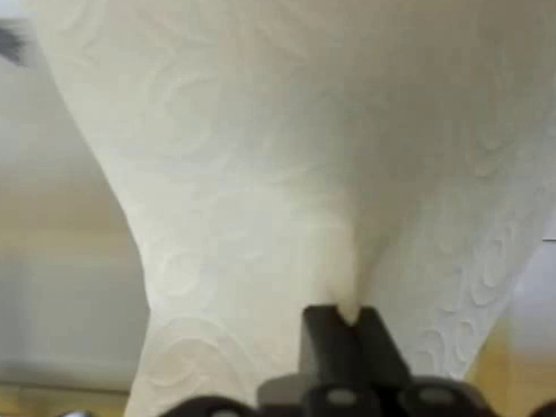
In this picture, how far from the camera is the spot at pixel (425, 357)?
0.187 m or so.
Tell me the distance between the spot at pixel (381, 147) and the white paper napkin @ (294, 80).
Roughly 0.022 m in a straight line.
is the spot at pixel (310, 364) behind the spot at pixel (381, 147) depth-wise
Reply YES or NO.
NO
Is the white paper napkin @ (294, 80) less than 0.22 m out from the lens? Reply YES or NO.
YES
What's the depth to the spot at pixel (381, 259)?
0.174 m from the camera.
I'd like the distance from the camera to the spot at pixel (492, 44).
The spot at pixel (492, 44) sits about 0.172 m away.
